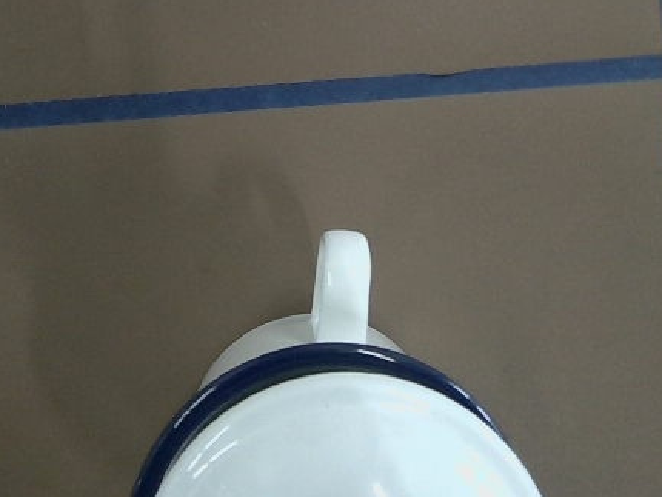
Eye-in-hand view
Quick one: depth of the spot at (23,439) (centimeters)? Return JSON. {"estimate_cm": 28}
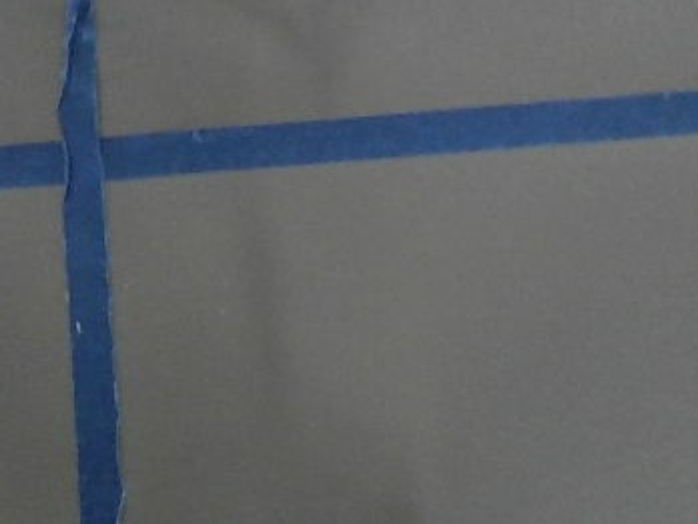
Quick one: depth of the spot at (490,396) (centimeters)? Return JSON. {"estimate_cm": 20}
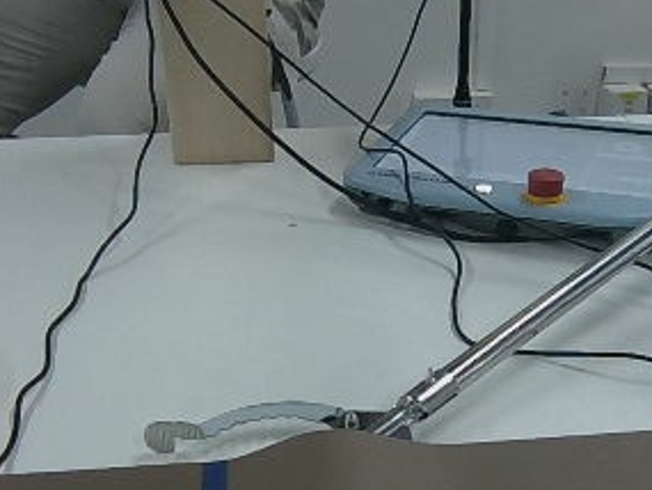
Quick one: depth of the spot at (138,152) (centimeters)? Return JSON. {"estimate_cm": 103}
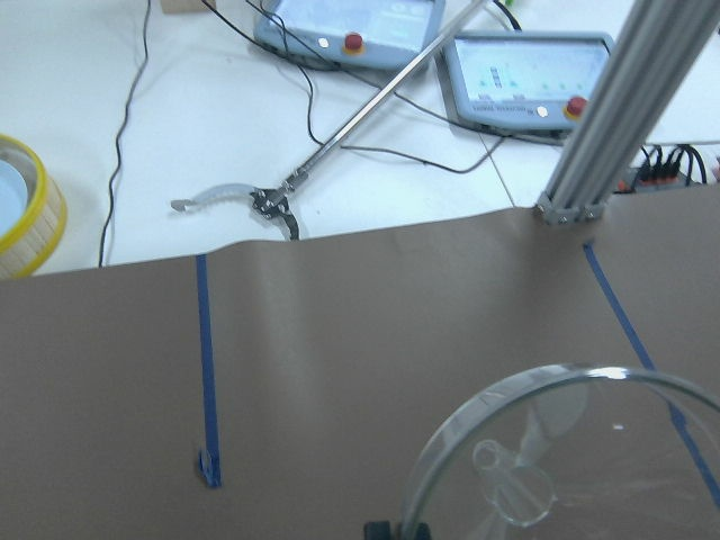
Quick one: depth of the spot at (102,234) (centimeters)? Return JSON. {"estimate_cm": 66}
